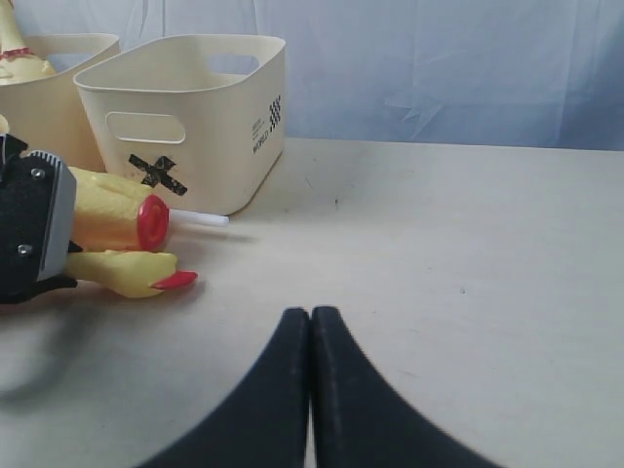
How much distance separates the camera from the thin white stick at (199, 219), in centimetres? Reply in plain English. Measured from the camera, the thin white stick at (199, 219) is 50.3 centimetres away.
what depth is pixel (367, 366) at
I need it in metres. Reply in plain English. In this image, the depth of pixel (367, 366) is roughly 0.088 metres.
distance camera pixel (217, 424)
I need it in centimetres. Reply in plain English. From the lens, pixel (217, 424) is about 6.9 centimetres away.
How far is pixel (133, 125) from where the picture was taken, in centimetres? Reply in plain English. From the viewpoint of this photo, pixel (133, 125) is 46.3 centimetres away.
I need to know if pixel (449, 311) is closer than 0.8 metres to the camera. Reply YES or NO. YES
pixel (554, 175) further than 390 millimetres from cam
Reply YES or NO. YES
